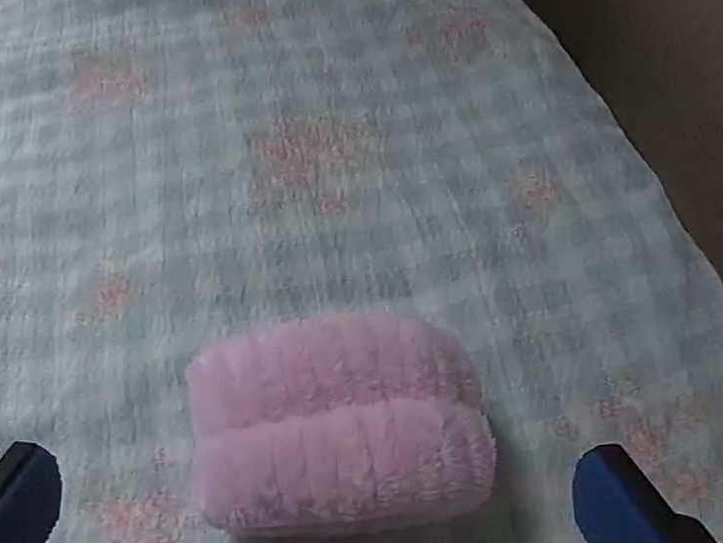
The estimated depth of the pink fuzzy scrunchie from the camera is 0.141 m.
The breadth of the pink fuzzy scrunchie is about 0.075 m.
